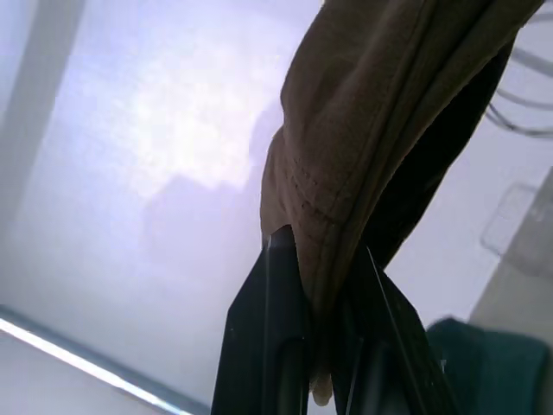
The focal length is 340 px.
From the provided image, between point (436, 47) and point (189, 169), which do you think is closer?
point (436, 47)

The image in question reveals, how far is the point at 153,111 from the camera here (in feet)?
2.39

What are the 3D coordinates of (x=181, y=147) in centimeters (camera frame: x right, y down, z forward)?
(-20.3, -13.2, 73.1)

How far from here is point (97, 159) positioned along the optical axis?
759 mm

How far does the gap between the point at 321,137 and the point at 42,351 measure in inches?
39.47

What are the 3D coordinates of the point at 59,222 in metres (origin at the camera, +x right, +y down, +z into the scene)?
(-0.511, 0.033, 0.793)

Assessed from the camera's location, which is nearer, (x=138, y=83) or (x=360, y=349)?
(x=360, y=349)

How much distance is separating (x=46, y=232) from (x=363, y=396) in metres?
0.93

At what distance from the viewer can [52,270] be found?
80.7 centimetres

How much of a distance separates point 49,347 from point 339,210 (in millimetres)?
991

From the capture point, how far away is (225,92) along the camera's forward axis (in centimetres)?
71.0

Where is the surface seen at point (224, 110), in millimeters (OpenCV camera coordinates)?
(-110, -207, 714)

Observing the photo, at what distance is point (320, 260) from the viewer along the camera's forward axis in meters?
0.07

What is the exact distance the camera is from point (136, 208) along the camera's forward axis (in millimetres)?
760

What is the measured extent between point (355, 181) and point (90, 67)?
33.33 inches

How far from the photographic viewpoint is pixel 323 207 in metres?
0.07

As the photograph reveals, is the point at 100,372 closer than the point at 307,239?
No

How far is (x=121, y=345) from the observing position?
800 mm

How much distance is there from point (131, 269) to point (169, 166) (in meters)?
0.26

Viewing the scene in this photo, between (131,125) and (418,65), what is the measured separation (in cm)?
77.3

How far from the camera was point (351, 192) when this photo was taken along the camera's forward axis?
64mm
